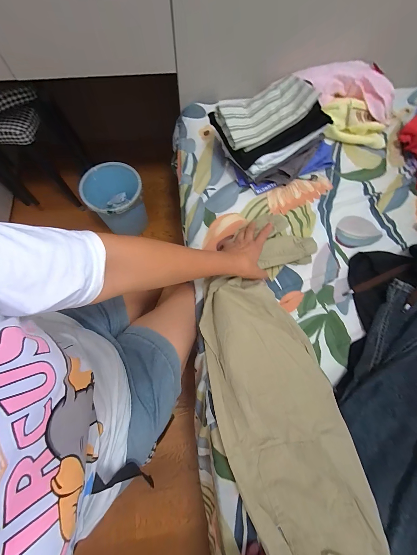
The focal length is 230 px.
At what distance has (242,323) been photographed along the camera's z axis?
455mm

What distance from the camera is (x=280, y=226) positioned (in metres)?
0.517

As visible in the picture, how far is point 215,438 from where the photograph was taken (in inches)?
17.80

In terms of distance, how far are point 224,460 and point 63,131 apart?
1.218 metres

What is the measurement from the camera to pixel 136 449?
396 millimetres

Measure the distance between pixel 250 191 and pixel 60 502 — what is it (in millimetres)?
633

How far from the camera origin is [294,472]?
0.400 meters

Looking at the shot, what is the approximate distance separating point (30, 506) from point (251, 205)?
0.608 m

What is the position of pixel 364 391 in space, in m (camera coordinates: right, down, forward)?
(0.286, 0.210, 0.414)

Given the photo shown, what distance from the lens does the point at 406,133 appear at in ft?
2.099

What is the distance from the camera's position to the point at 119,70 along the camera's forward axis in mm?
640

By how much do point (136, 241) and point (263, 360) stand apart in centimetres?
31.6

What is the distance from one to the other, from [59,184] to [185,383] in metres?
1.076

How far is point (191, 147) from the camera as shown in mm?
679

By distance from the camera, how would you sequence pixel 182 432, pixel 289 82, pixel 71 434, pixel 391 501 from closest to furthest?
pixel 71 434
pixel 391 501
pixel 289 82
pixel 182 432

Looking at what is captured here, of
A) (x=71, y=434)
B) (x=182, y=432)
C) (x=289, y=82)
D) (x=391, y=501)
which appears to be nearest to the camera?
(x=71, y=434)

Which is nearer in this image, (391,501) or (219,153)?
(391,501)

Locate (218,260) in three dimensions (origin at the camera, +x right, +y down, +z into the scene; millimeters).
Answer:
(17, -29, 393)

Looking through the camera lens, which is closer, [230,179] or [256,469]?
[256,469]

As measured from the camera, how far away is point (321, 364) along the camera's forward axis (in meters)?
0.476

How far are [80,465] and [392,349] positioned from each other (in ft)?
1.745

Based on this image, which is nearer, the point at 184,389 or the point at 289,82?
the point at 289,82

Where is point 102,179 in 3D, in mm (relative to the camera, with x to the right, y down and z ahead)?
(-463, -427, 985)
